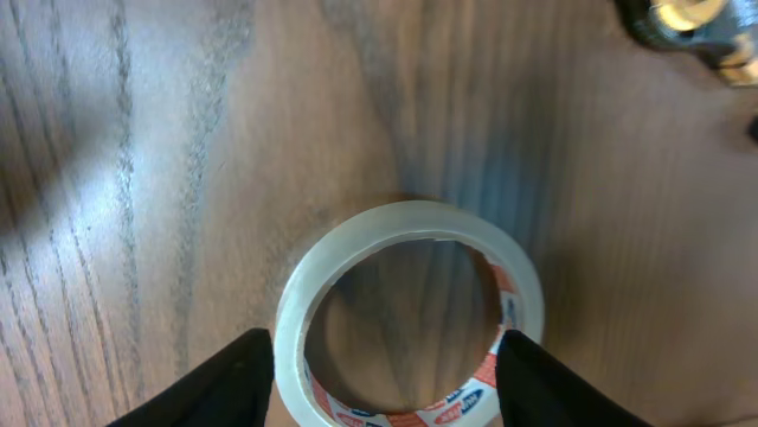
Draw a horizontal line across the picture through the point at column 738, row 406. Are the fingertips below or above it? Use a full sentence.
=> The fingertips appear above the point at column 738, row 406 in the picture.
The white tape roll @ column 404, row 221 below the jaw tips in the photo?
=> No.
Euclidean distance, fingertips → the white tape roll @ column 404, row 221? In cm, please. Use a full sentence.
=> The white tape roll @ column 404, row 221 sits 3.9 cm from the gripper's fingertips.
